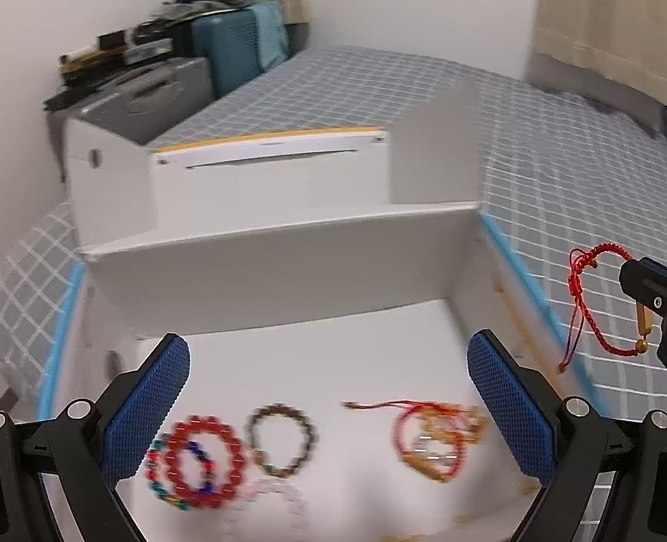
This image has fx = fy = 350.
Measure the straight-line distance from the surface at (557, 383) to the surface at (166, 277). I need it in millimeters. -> ~304 millimeters
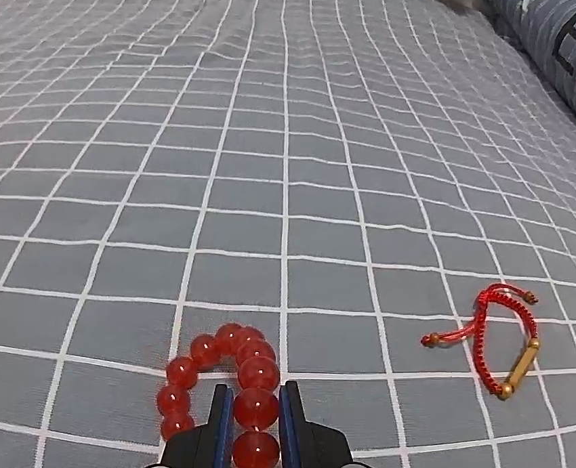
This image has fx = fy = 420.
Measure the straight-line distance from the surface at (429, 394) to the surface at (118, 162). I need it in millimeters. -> ~245 millimeters
